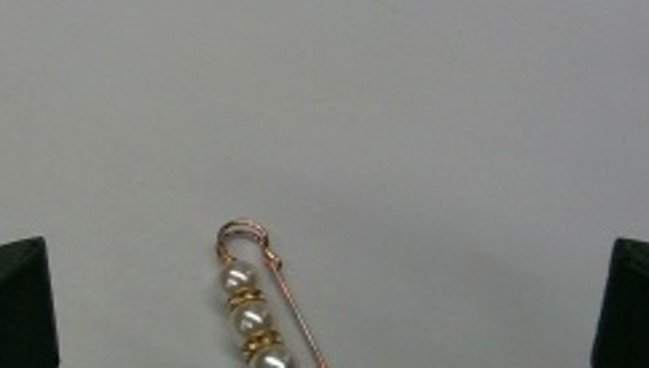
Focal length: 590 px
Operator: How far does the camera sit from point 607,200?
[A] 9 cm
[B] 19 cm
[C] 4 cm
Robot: B
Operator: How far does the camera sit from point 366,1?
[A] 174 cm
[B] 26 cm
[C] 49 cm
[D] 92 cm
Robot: B
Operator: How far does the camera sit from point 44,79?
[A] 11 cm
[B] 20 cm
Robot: B
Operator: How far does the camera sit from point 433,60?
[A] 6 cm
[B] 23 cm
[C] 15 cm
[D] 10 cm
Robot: B
